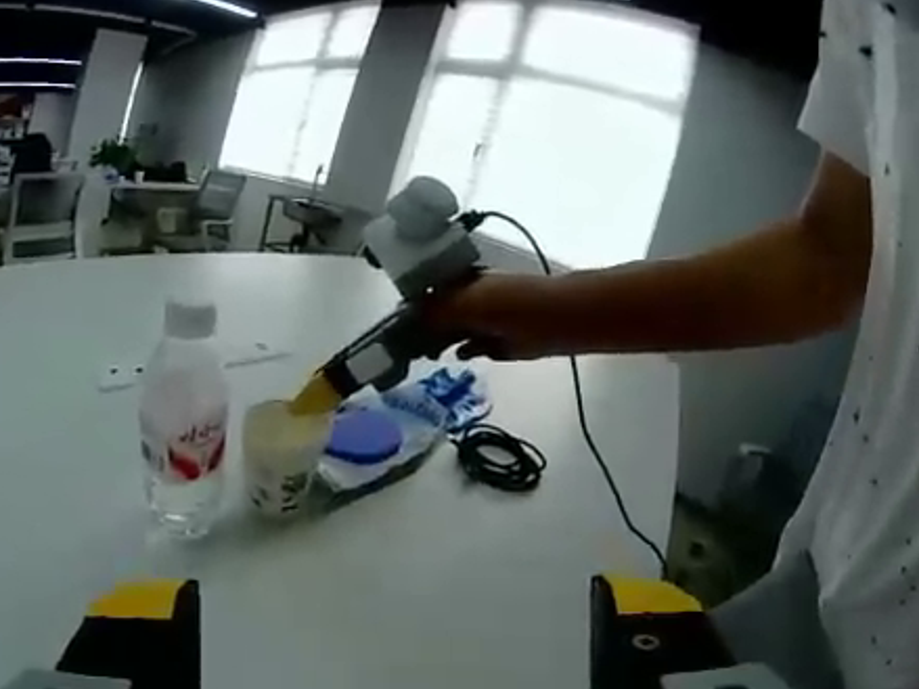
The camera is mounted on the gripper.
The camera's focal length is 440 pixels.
Bucketing x into two bins where bin 0 is the right half, which does the cup fall in, column 1 or column 0?
A) column 0 B) column 1
B
If the cup were pushed a little toward the left edge of the frame, would it get farther from the centre?
A) no B) yes
B
Which of the cup or the white cap located at column 189, row 321 leaves more empty space between itself and the top of the image?
A) the cup B) the white cap
A
